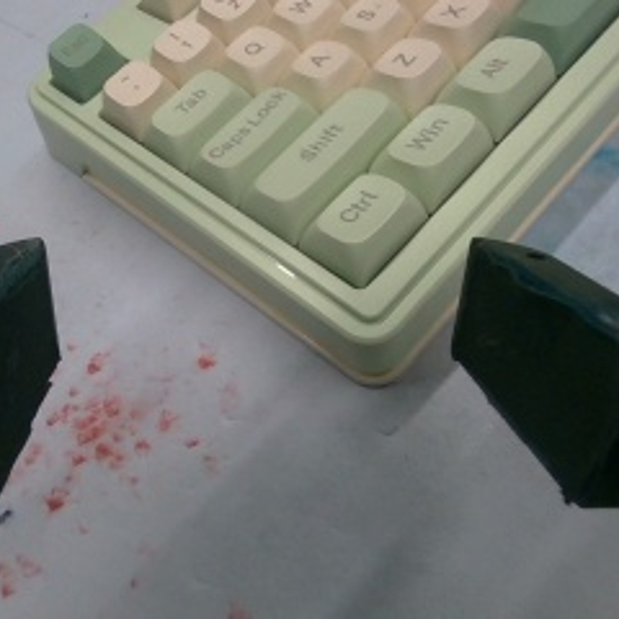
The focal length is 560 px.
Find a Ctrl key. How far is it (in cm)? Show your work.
Pixel: (357, 220)
Edges: (328, 266), (400, 185)
Apparent size = √((400 - 328)² + (266 - 185)²) = 108 px
Real size ≈ 2.2 cm
Distance from the camera = focal length × real size / apparent size = 560 × 2.2 / 108 = 11.4 cm
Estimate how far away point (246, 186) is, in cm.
13.3
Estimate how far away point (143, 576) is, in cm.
12.2
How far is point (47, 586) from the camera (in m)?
0.127
